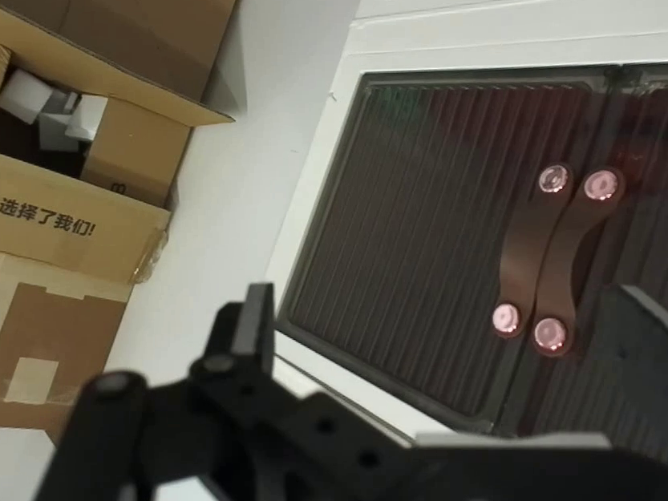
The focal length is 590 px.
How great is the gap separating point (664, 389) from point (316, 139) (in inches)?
13.78

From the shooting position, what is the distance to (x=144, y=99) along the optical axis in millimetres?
1040

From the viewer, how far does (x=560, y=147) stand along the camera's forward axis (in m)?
0.300

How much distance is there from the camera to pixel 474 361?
12.16 inches

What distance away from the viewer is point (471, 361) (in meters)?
0.310

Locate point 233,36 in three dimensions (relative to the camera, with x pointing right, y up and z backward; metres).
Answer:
(-0.200, 0.427, -1.160)

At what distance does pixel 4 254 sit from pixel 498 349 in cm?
98.6

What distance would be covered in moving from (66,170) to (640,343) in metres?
1.157

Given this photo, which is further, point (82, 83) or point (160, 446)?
point (82, 83)

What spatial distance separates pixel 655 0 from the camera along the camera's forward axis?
27.7 centimetres

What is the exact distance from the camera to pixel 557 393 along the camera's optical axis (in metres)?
0.275

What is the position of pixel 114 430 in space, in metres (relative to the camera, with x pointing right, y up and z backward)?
(-0.035, -0.029, -0.095)

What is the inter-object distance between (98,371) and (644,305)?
3.927ft

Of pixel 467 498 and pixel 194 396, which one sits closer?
pixel 467 498

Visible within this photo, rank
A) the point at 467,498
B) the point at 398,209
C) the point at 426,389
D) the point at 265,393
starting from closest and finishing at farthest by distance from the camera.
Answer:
the point at 467,498 → the point at 265,393 → the point at 426,389 → the point at 398,209

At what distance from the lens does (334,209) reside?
1.371 ft

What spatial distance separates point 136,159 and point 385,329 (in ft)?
2.917

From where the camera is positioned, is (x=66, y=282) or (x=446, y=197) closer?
(x=446, y=197)

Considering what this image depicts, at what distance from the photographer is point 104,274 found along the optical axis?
1.126 m

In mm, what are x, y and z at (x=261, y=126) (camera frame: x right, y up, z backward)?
(-126, 217, -1021)

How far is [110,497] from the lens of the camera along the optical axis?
0.268 feet

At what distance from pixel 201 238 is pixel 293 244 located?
25.93 inches

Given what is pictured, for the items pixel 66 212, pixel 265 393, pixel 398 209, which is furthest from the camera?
pixel 66 212
